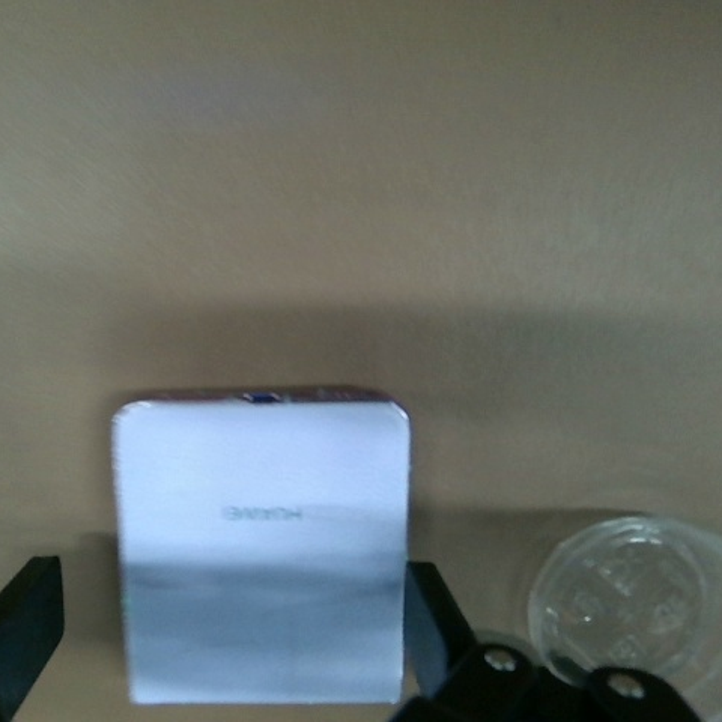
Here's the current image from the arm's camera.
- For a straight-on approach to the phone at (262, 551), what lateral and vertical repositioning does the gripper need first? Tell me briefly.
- I'd say 7 mm to the right and 12 mm up.
